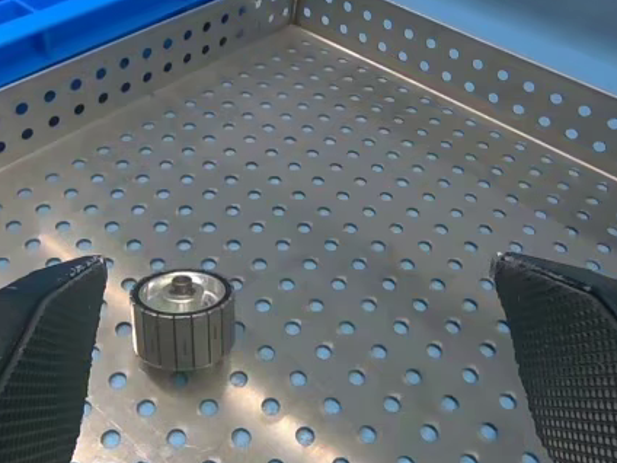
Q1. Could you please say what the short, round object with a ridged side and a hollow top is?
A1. A small roller or wheel

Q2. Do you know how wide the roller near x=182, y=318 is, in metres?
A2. 0.035 m

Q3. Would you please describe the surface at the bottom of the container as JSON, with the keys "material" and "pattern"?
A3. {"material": "metal", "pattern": "round holes"}

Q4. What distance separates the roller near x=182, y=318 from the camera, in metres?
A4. 0.190 m

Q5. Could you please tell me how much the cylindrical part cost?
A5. Can't tell from the photo

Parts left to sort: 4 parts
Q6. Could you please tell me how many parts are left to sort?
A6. There are 4 parts left to sort.

